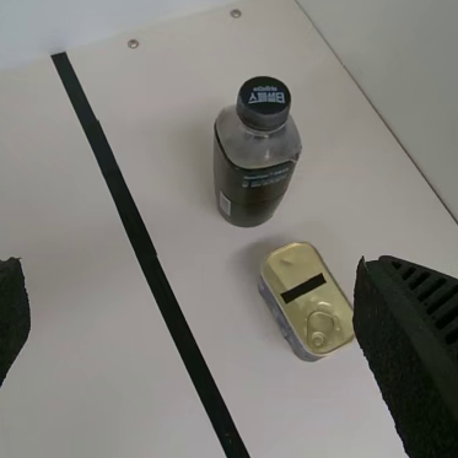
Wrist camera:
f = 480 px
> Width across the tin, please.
Approx. 2.4 in
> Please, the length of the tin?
Approx. 3.9 in
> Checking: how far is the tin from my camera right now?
Approx. 16.9 in
